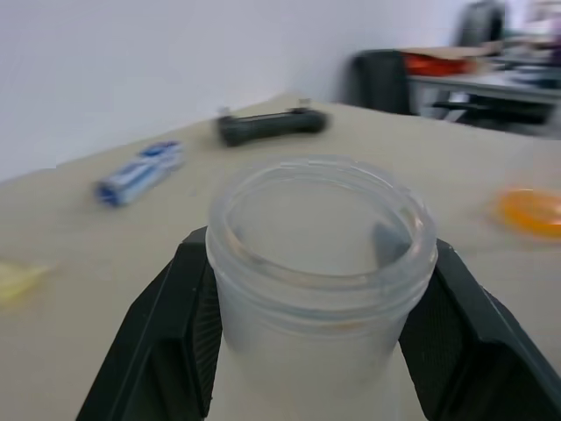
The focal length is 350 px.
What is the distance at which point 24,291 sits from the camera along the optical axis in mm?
303

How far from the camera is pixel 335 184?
0.083 metres

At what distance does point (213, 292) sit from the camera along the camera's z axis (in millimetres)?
72

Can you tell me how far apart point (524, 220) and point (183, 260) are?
419 mm

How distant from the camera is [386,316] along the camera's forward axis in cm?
6.2

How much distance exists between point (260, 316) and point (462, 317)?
0.118ft

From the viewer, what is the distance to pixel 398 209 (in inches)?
3.01

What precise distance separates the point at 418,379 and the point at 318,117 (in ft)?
2.120

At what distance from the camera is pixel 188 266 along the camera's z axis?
0.227 ft

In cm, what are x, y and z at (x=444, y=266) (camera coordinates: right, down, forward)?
(3.4, 1.1, 7.0)

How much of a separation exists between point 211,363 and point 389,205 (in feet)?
0.168

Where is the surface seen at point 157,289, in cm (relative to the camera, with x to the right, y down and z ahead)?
(-2.3, 1.5, 6.5)

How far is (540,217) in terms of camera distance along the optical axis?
36.5cm

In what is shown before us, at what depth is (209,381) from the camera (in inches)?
2.73

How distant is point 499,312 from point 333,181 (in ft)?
0.140

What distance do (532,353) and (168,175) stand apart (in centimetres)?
50.3

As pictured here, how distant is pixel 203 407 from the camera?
0.068 meters

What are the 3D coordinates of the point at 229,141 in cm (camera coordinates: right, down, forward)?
(-8.5, -12.2, 60.2)
